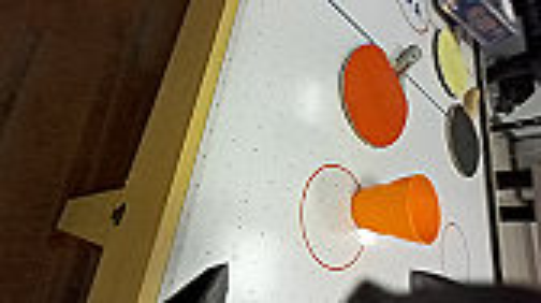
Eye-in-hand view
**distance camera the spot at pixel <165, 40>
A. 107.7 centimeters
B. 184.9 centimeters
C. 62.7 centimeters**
A. 107.7 centimeters

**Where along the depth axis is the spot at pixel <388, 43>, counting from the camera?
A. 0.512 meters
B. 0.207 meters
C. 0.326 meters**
A. 0.512 meters

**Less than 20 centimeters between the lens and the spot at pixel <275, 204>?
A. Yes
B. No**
B. No

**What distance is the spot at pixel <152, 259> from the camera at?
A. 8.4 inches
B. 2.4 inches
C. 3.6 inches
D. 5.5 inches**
A. 8.4 inches

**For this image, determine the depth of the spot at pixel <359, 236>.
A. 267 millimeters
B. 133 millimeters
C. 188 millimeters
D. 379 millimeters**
D. 379 millimeters

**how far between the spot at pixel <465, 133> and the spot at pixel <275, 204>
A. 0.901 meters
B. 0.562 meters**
B. 0.562 meters

